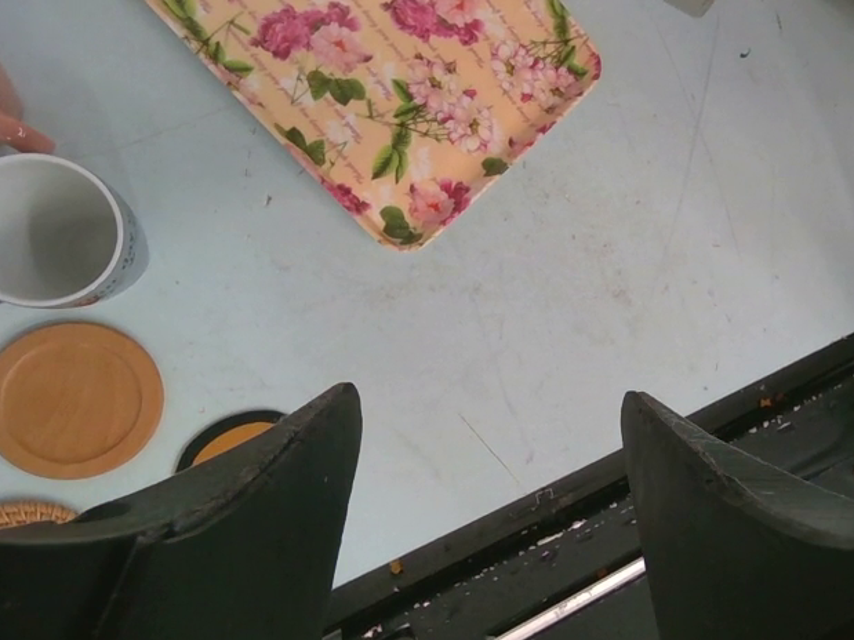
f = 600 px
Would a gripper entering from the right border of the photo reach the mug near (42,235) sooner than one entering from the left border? No
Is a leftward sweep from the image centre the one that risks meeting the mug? Yes
